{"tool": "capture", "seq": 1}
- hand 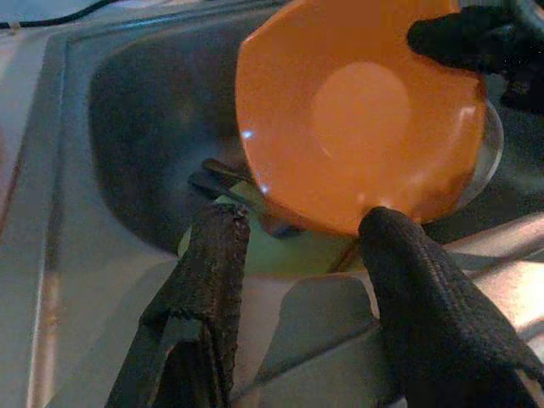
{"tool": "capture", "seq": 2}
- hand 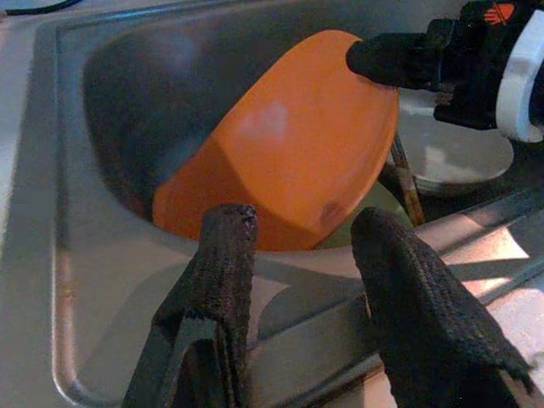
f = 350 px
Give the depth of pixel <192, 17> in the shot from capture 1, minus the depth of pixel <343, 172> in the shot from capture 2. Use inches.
4.8 in
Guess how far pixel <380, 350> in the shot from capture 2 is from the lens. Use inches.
3.3 in
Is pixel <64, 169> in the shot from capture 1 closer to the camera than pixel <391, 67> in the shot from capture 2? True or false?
true
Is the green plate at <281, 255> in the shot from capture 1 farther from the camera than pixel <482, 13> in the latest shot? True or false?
true
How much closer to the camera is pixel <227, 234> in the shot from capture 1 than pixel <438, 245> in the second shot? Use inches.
1.9 in
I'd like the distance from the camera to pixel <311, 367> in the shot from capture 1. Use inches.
3.4 in
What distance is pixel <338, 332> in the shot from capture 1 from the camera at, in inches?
3.7 in
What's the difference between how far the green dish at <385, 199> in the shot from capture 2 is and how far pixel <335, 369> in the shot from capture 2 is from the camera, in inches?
10.6 in
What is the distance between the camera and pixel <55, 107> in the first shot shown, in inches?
9.2 in
